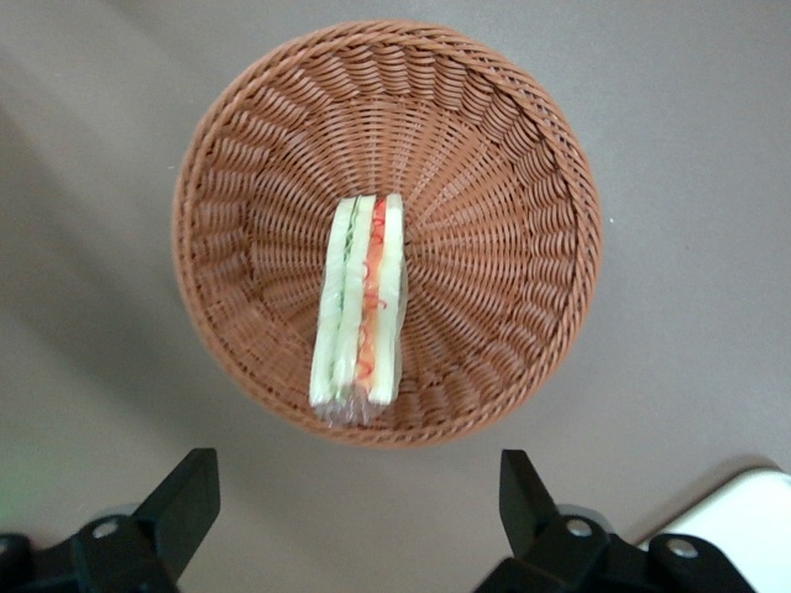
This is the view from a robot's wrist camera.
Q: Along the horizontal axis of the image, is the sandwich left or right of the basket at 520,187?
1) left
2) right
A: 1
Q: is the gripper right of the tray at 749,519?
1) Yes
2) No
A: 2
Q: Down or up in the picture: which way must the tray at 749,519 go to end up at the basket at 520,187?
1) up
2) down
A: 1
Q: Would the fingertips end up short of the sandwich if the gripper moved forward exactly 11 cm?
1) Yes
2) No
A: 1
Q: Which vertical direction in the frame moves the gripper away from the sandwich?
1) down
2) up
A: 1
